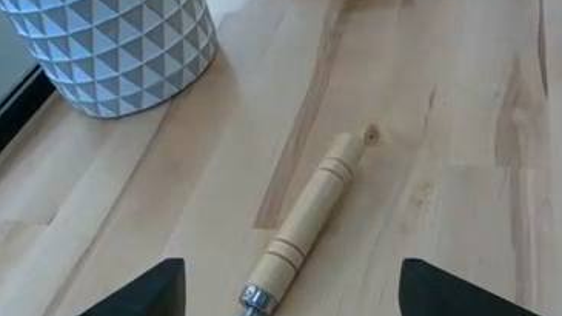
<question>Using clock directions with 12 straight ahead, is the white patterned plant pot at (x=105, y=5) nearer 9 o'clock or 3 o'clock for someone in front of the camera facing it?</question>
<answer>3 o'clock</answer>
<question>Measuring x from the photo's centre, increasing to the left, is the white patterned plant pot at (x=105, y=5)'s horizontal error positive or negative?</question>
<answer>positive</answer>
